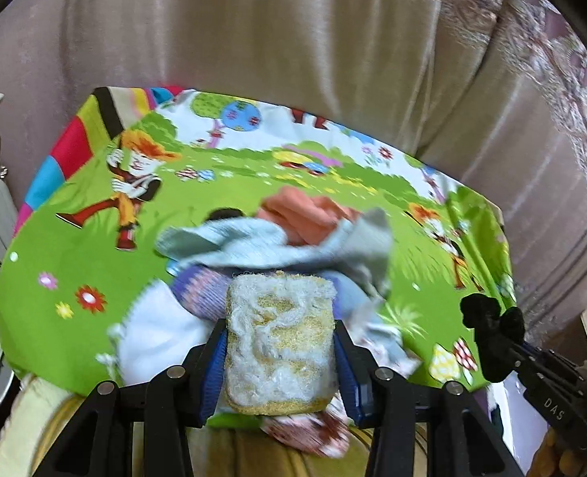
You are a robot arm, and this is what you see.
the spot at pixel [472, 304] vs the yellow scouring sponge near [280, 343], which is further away The spot at pixel [472, 304].
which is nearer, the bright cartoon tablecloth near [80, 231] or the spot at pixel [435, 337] The bright cartoon tablecloth near [80, 231].
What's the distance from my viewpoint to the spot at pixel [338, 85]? 50.7 centimetres.
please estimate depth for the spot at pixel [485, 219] 47.6 centimetres.
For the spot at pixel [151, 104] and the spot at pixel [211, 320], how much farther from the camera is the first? 25.7 centimetres.
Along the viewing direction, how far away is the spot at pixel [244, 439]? 13.2 centimetres.
